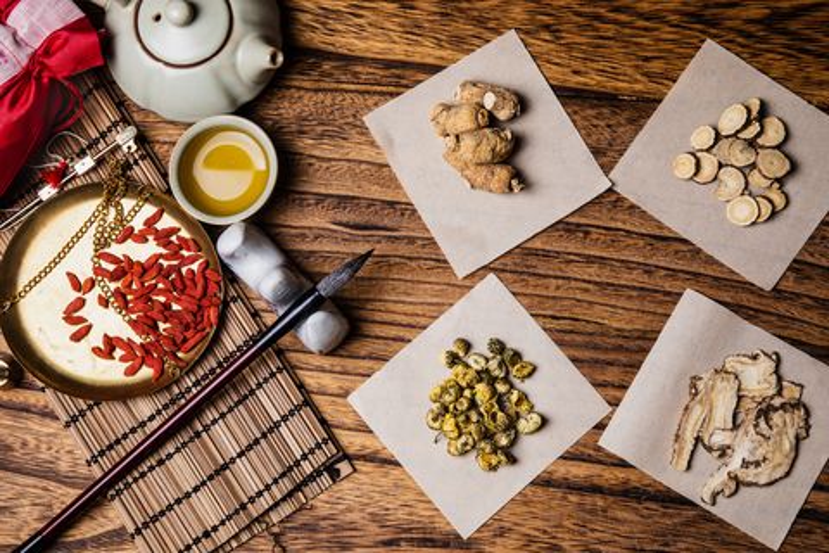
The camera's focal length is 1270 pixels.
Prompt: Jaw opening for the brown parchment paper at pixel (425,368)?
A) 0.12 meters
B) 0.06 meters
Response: A

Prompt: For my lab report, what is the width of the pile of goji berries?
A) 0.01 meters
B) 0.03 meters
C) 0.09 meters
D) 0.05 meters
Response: C

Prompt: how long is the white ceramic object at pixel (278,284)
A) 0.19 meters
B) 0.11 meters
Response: B

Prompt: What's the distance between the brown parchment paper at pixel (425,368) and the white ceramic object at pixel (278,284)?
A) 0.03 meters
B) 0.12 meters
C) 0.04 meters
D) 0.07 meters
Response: B

